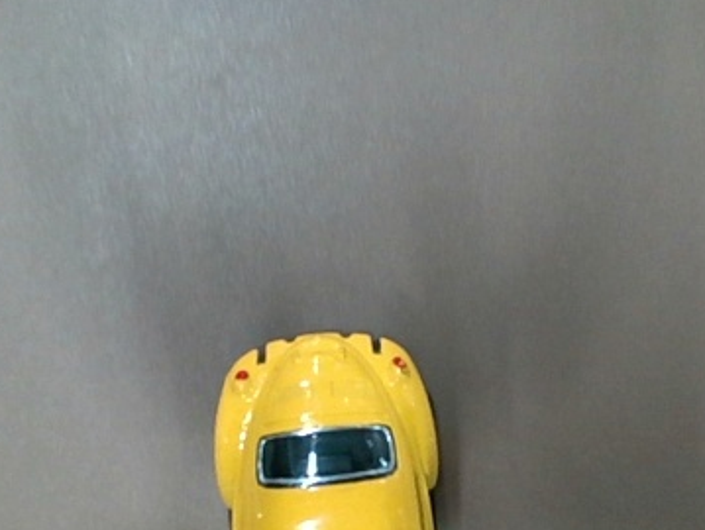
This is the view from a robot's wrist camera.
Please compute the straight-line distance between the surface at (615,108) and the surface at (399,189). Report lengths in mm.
That's roughly 53mm.
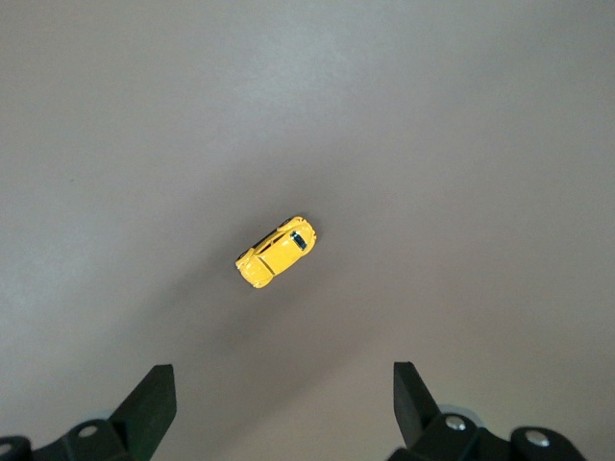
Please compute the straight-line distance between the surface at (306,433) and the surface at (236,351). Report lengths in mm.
That's roughly 178mm.
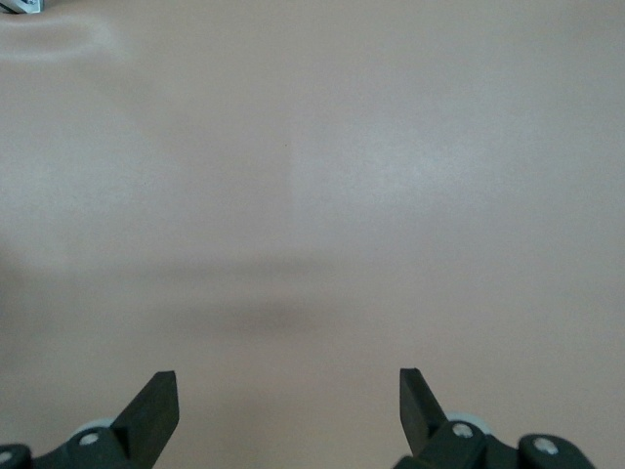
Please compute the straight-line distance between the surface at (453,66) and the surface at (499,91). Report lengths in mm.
That's roughly 81mm.
